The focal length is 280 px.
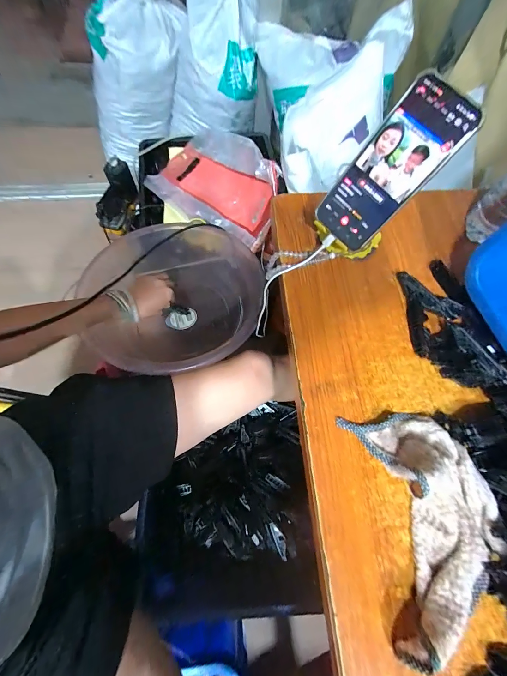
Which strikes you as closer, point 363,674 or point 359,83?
point 363,674

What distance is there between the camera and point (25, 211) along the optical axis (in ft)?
3.727

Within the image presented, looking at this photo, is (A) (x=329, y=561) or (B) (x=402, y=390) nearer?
(A) (x=329, y=561)

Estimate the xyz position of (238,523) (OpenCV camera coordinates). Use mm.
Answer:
(-31, 372, 553)

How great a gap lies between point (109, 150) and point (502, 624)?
1501 millimetres

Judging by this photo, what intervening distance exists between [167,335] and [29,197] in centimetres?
104.7

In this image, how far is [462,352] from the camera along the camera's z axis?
1.052ft

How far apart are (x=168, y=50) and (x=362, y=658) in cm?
130.1

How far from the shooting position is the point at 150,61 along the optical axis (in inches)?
31.40

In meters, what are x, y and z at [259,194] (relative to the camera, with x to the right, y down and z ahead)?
(0.015, -0.383, 0.737)

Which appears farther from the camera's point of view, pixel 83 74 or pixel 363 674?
pixel 83 74

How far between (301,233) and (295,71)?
0.695 metres

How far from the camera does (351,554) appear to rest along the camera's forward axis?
0.270m

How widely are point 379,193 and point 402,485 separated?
32.7 cm

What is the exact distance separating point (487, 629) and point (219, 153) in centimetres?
101.2

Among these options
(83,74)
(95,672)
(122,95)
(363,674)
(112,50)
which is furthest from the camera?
(83,74)

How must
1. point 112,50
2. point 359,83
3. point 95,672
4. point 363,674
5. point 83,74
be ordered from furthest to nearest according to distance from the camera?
point 83,74 > point 112,50 > point 359,83 > point 95,672 > point 363,674

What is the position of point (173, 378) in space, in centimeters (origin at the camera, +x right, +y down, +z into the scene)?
(-13.5, 6.8, 46.7)

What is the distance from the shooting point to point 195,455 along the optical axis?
586mm

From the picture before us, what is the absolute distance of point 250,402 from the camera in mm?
483

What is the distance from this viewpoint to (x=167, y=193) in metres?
0.791

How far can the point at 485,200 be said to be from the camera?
396mm

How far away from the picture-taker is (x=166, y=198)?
2.631 ft
